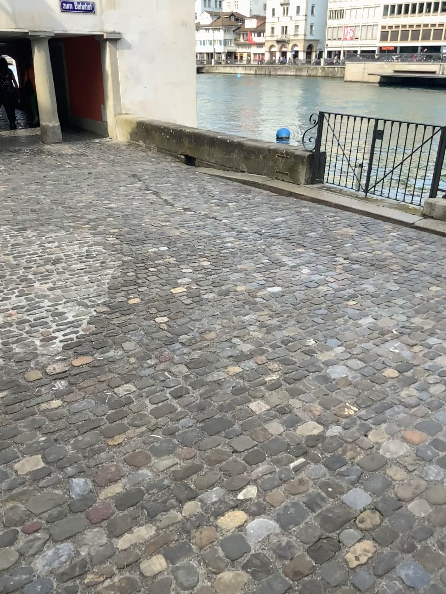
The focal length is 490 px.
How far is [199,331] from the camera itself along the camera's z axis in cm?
317

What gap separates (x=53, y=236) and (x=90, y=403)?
2.84 metres

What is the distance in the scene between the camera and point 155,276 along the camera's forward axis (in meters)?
4.04

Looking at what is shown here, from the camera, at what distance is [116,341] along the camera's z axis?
9.93 ft

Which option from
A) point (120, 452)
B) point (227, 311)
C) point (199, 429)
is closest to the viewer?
point (120, 452)

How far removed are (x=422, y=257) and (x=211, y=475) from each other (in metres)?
3.48

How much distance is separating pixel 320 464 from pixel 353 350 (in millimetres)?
1044

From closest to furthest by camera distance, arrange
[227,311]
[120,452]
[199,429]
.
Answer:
[120,452]
[199,429]
[227,311]

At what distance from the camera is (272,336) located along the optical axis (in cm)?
314

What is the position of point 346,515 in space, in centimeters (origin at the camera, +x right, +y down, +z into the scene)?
(46, 84, 184)

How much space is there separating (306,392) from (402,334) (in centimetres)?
97

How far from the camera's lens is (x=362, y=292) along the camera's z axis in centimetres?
384

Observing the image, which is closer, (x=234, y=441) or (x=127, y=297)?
(x=234, y=441)

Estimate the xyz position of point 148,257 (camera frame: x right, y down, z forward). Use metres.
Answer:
(-0.66, -0.30, 4.44)

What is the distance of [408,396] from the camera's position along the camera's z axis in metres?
2.55

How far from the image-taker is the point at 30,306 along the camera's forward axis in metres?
3.46

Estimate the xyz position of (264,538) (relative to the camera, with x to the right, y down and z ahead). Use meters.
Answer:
(0.15, 0.88, 1.74)

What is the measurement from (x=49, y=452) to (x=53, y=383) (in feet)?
1.79

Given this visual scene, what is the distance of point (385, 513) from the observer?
1.85 m

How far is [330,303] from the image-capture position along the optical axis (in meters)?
3.63

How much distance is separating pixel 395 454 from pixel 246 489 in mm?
688

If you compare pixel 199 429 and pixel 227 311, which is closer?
pixel 199 429
